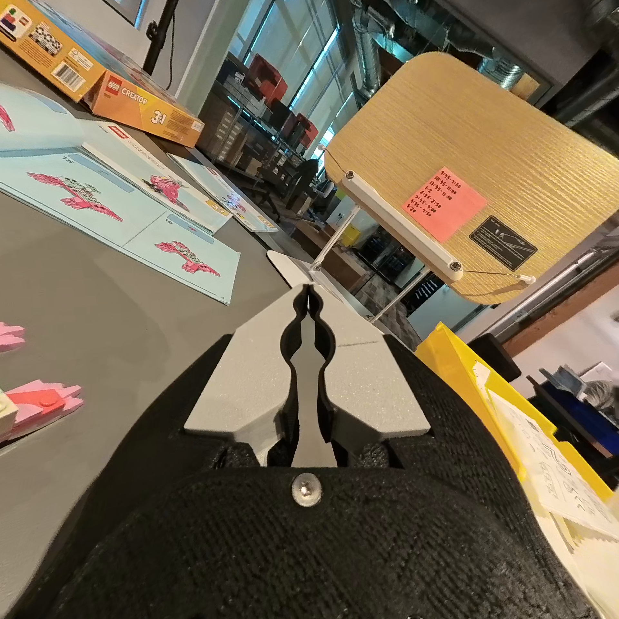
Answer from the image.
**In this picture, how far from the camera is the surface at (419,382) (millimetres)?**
77 millimetres

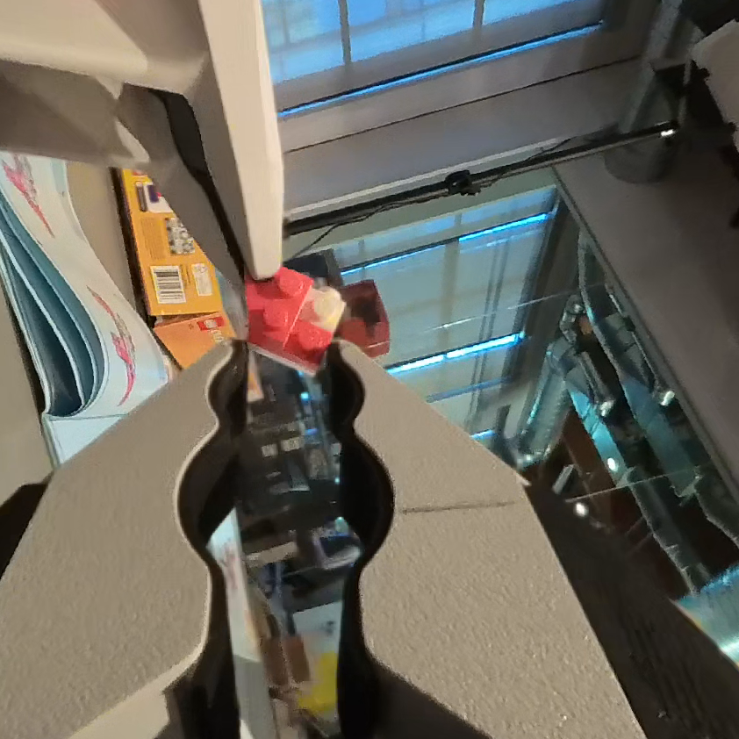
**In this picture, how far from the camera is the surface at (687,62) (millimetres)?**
1173 millimetres

